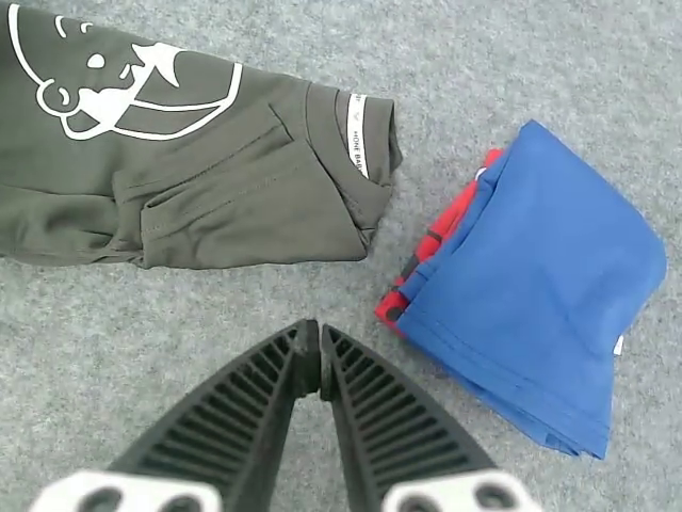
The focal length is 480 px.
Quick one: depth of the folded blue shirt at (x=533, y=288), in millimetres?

Depth: 300 millimetres.

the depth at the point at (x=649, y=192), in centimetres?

It's roughly 40.0 centimetres from the lens.

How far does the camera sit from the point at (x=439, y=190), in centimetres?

34.5 centimetres or so.

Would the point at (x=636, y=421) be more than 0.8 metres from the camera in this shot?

no

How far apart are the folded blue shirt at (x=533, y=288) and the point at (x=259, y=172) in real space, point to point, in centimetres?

~18.9 centimetres

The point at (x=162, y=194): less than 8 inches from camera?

no

